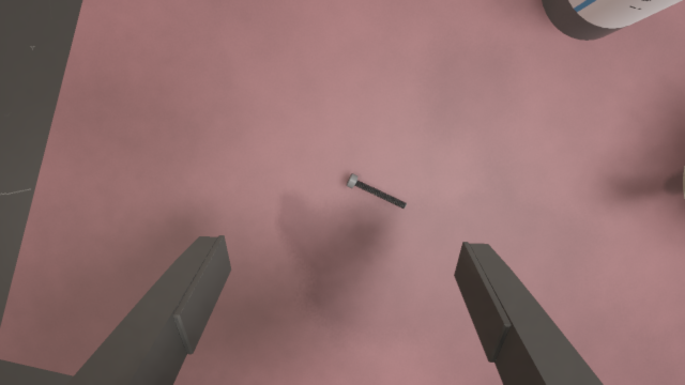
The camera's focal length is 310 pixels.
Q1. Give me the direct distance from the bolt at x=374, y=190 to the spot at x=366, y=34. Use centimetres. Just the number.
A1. 8.2

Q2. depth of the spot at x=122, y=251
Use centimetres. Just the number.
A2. 16.3

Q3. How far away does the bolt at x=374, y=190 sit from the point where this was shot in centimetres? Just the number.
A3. 16.5

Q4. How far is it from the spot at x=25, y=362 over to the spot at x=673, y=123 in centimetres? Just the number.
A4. 37.7

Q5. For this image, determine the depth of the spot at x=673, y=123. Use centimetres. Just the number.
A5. 17.9

